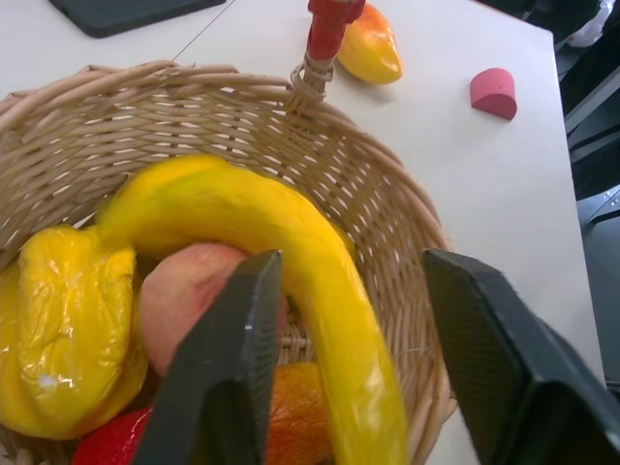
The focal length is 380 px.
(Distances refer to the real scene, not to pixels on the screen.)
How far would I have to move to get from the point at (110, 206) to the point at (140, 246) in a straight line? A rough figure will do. It comes to 27 mm.
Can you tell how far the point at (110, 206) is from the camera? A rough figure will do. The camera is 187 mm from the point at (110, 206).
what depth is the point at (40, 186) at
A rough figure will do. 174 mm, roughly.
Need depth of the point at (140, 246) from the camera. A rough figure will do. About 181 mm from the camera.
